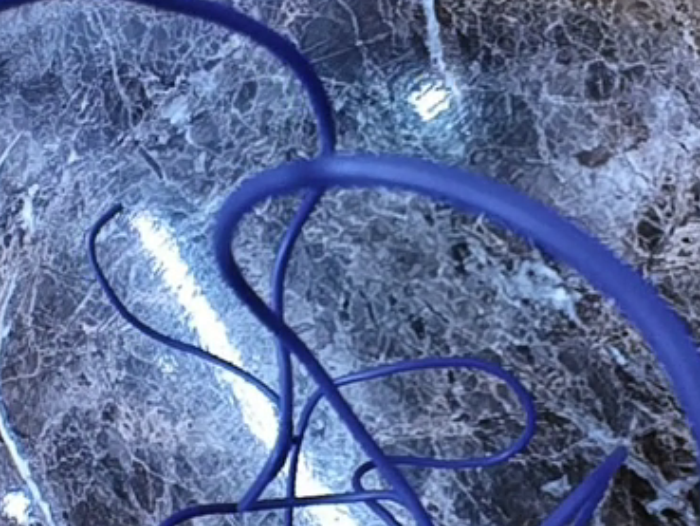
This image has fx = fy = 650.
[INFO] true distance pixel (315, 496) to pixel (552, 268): 3.3 inches
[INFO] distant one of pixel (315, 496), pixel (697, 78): pixel (315, 496)
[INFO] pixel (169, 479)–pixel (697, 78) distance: 7.2 inches
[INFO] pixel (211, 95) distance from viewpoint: 7.9 inches
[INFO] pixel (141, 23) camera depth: 8.9 inches
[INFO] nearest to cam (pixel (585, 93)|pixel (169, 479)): pixel (585, 93)
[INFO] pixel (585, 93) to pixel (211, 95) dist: 4.6 inches
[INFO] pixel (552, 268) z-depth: 5.7 inches
